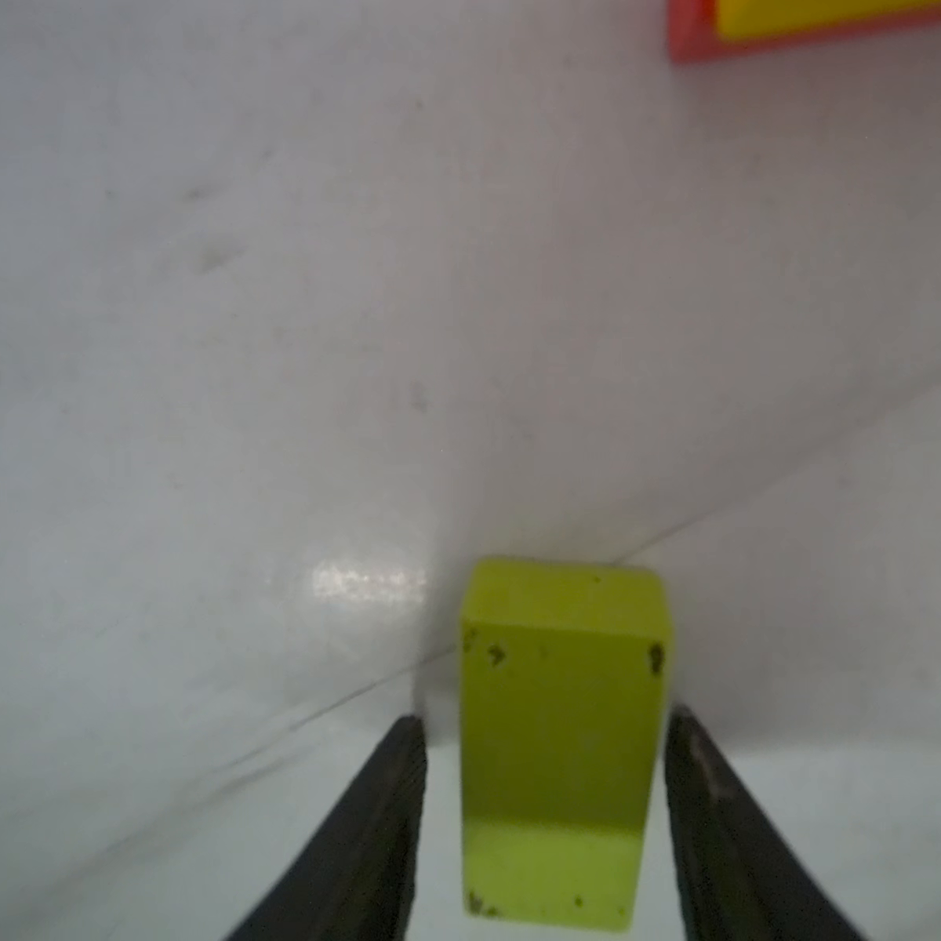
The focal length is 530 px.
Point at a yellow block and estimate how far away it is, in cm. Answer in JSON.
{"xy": [567, 632], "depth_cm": 7.4}
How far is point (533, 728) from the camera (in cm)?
7.9
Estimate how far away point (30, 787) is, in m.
0.110
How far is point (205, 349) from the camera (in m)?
0.076
